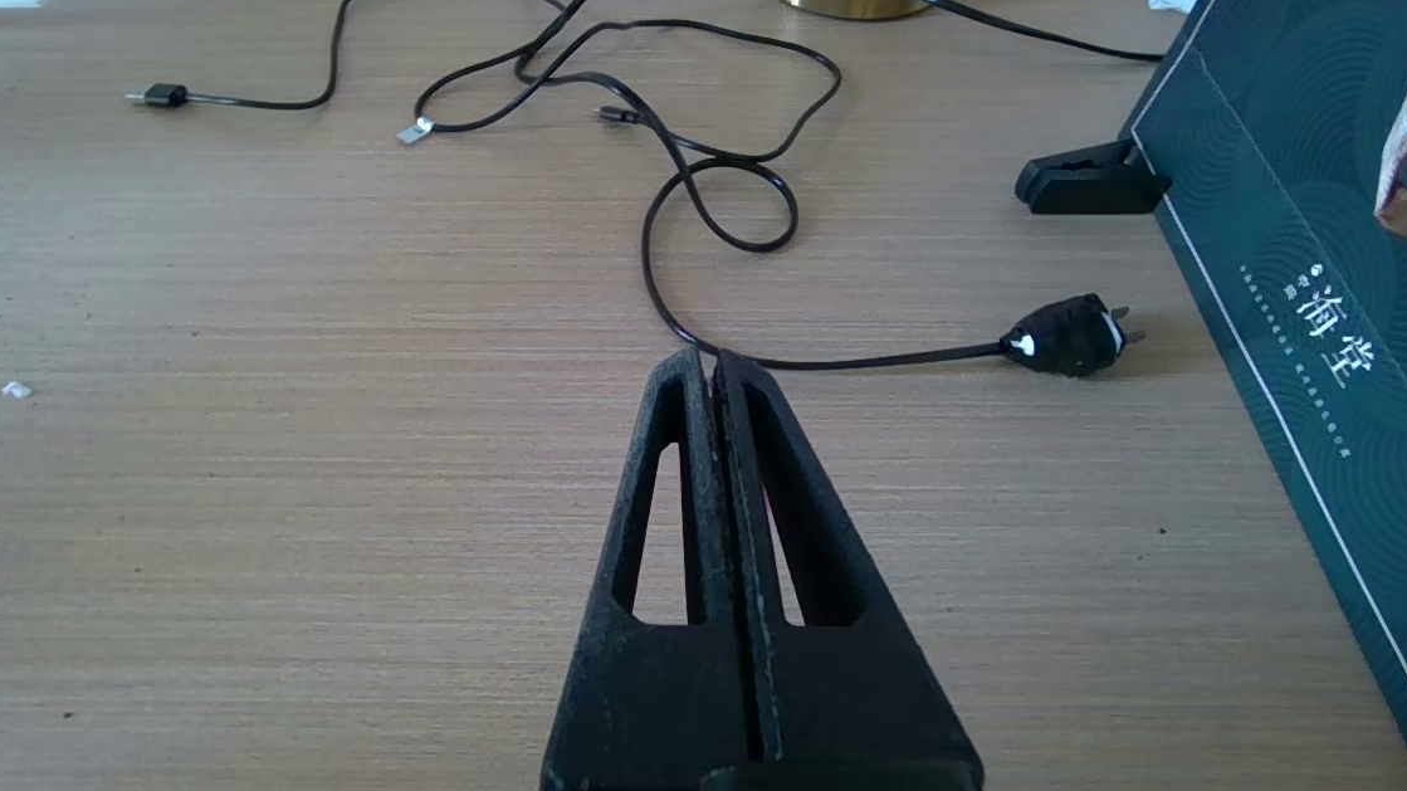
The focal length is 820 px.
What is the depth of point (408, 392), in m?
0.334
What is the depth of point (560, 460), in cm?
31.6
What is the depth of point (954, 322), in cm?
35.9
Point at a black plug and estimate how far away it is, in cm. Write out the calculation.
Location: (1070, 340)
Endpoints: (1015, 361), (1122, 318)
Size in the image = sqrt((1122 - 1015)^2 + (361 - 318)^2) = 115 px
Physical size: about 4.9 cm
Depth = focal length * physical size / size in the image = 820 * 4.9 / 115 = 34.9 cm
